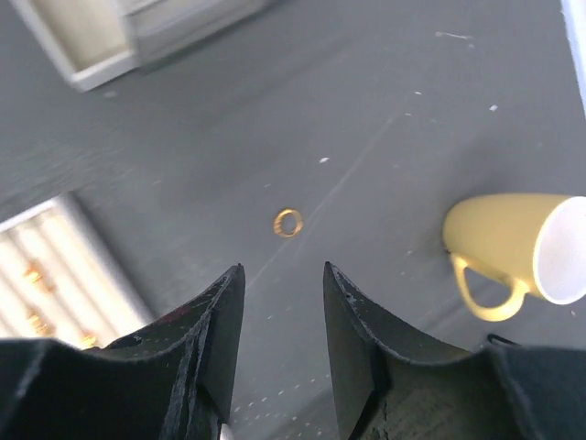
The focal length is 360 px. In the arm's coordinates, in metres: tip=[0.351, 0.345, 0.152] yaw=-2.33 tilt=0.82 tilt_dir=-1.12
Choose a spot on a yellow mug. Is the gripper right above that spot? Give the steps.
Yellow mug: pixel (522, 240)
Going straight down, the gripper lands at: (222, 229)
Gap right in the image ≈ 0.197 m
Gap up in the image ≈ -0.003 m
Image right, in the arm's axes = (cos(yaw), sin(yaw)) = (cos(-2.33), sin(-2.33)) = (-0.688, -0.725)
Image up, in the arm's axes = (-sin(yaw), cos(yaw)) = (0.725, -0.688)
Move = gap right × image right + gap up × image up = 0.197 × (-0.688, -0.725) + (-0.003) × (0.725, -0.688) = (-0.138, -0.141) m
Target = tip + move = (0.351, 0.345) + (-0.138, -0.141) = (0.213, 0.204) m
Distance to move = √((-0.138)² + (-0.141)²) = 0.197 m
Lined up (within 0.02 m)? 0.197 ≥ 0.02, so no
